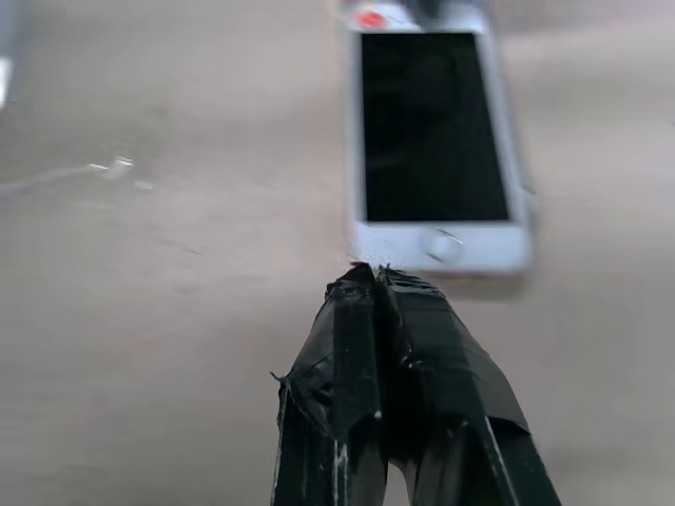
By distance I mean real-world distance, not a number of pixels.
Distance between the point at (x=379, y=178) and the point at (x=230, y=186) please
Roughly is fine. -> 6 centimetres or so.
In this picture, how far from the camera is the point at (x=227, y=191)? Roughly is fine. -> I'd say 16 centimetres.
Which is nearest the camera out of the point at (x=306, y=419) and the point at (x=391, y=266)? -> It's the point at (x=306, y=419).
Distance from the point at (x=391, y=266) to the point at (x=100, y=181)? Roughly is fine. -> I'd say 11 centimetres.
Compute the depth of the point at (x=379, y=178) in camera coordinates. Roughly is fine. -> About 15 centimetres.
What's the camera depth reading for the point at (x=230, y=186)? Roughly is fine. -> I'd say 16 centimetres.
